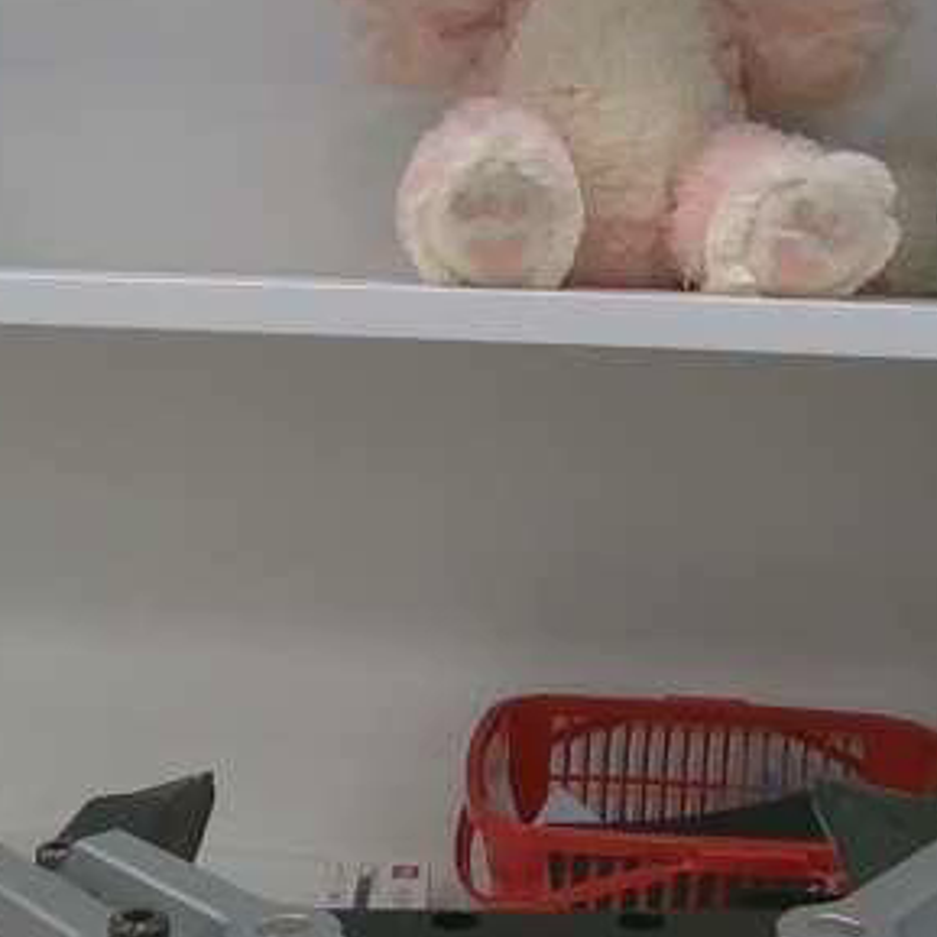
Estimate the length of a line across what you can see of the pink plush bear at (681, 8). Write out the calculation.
Physical size ~ 23.1 cm
Edge pixels: (358, 13), (890, 5)
Size in pixels = sqrt((890 - 358)**2 + (13 - 5)**2) = 532 px
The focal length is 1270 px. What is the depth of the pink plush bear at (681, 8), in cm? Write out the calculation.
Depth = focal length * physical size / size in pixels = 1270 * 23.1 / 532 = 55.1 cm
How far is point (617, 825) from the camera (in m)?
0.703
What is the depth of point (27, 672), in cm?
75.2
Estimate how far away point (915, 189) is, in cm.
58.6
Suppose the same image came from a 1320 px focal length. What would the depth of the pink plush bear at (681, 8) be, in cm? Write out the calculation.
Depth = focal length * physical size / size in pixels = 1320 * 23.1 / 532 = 57.3 cm
